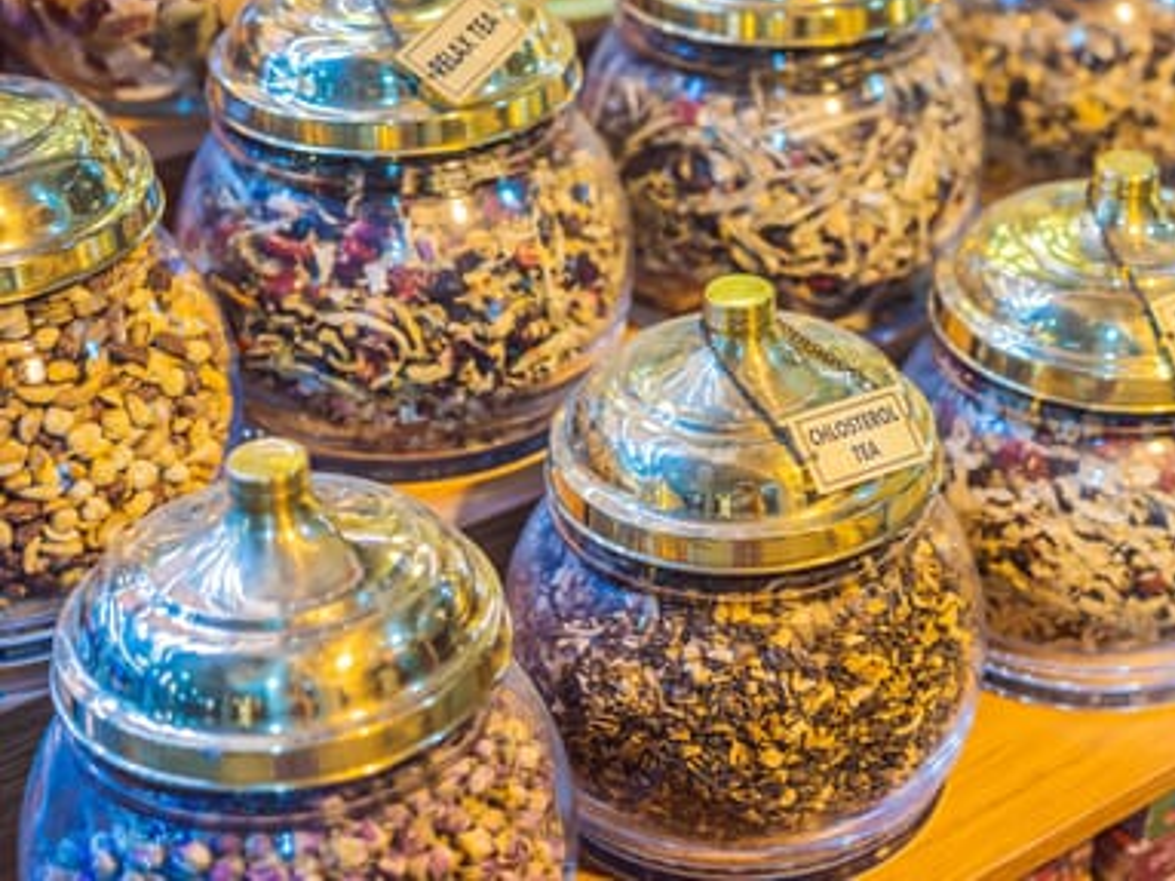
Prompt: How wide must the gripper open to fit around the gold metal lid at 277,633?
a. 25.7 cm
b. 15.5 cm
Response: b. 15.5 cm

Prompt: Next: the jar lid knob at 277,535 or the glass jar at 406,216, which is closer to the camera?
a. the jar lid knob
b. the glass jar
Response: a. the jar lid knob

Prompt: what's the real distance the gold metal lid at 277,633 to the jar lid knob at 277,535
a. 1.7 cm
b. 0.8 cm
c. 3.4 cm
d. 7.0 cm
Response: c. 3.4 cm

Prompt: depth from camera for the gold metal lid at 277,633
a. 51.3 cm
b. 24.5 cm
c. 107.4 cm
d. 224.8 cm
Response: c. 107.4 cm

